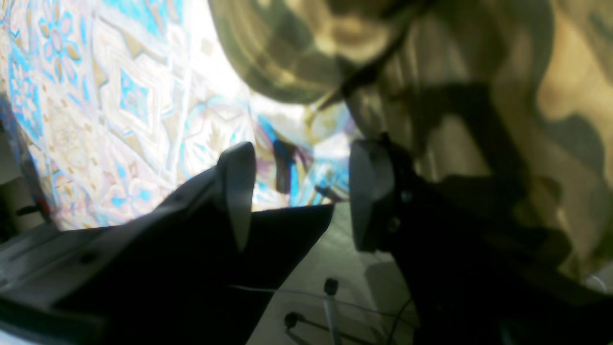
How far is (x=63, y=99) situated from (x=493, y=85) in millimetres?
308

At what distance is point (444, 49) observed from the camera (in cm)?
8.6

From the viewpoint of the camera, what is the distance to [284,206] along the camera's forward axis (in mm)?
147

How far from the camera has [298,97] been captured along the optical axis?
0.118 meters

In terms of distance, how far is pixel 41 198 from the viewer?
1.113ft

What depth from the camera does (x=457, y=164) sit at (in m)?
0.098

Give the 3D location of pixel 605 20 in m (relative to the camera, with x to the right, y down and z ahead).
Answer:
(0.079, -0.041, 0.067)

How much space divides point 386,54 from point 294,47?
0.039 meters

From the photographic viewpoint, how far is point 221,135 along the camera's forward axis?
0.149 meters

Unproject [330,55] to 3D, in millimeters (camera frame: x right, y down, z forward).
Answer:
(8, -48, 104)

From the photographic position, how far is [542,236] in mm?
94

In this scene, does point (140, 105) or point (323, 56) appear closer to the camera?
point (323, 56)

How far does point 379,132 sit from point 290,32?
0.183 feet

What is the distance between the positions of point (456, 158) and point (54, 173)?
0.396m

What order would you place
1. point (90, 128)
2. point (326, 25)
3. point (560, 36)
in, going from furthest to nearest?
point (90, 128) → point (326, 25) → point (560, 36)

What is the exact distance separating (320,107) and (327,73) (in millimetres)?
14

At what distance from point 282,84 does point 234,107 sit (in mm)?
33

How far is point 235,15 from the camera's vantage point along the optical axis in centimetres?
11.7

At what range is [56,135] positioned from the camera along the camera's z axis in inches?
10.01

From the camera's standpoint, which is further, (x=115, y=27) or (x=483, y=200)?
(x=115, y=27)

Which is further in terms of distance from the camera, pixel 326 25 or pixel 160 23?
pixel 160 23

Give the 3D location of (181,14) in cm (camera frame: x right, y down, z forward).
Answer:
(-6.6, -8.1, 13.0)

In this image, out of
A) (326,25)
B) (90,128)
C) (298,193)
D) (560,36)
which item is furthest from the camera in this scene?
(90,128)
